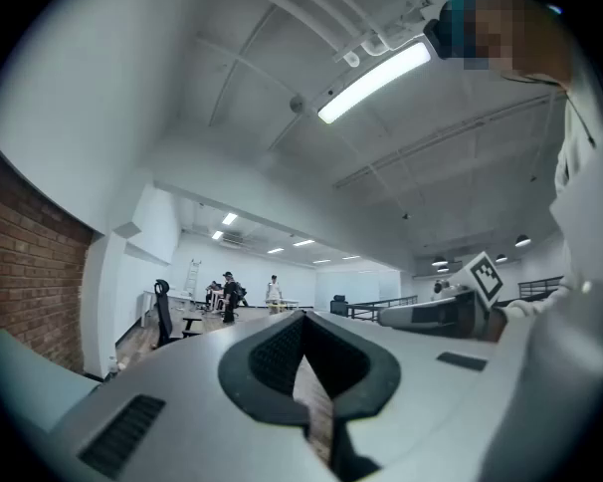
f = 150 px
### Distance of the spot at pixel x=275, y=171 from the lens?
Maybe 2.289 meters.

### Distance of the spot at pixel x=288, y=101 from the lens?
Maybe 1.503 meters.

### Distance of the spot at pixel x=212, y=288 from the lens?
Maybe 5.815 meters.

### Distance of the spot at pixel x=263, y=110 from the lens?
Maybe 1.628 meters.

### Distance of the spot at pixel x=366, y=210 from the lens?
Maybe 4.038 meters.

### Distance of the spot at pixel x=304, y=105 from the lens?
Maybe 1.208 meters.

